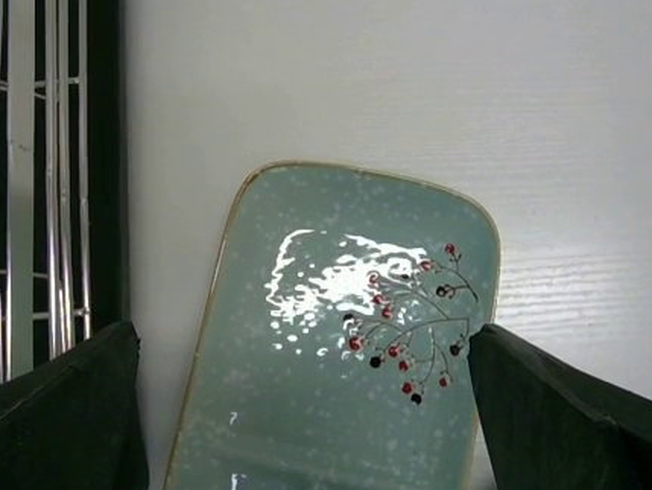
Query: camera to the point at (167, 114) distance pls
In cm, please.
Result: 32.6 centimetres
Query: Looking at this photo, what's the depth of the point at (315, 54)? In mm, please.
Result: 328 millimetres
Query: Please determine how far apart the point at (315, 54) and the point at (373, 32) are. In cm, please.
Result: 3.4 centimetres
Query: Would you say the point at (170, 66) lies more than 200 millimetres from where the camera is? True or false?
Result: true
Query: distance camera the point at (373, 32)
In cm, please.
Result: 32.8 centimetres
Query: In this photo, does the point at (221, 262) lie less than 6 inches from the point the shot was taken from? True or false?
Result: false
